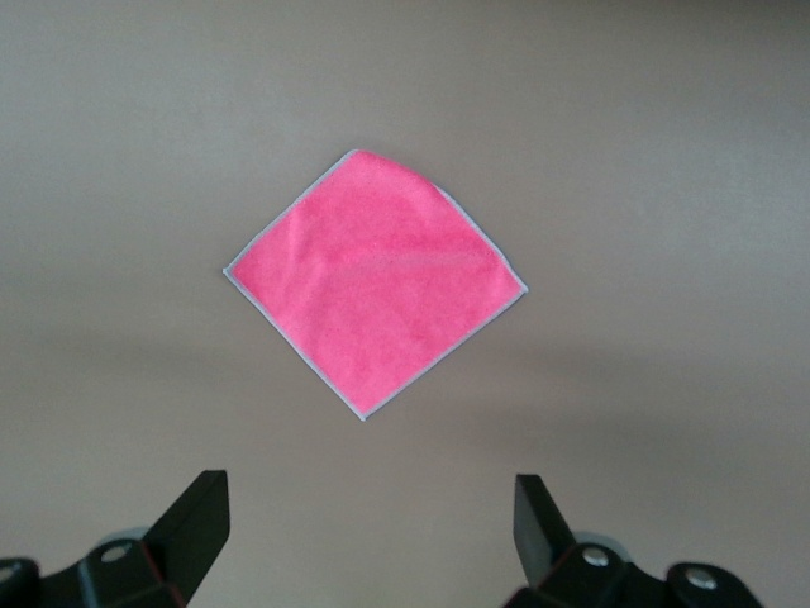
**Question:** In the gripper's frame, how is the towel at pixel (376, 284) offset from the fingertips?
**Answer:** Left by 2.0cm / up by 4.0cm / forward by 37.9cm.

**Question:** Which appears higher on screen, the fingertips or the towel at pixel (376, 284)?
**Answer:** The towel at pixel (376, 284).

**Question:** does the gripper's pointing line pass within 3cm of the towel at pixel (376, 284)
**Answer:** Nope.

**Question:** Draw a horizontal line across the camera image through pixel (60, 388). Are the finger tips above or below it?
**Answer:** Below.

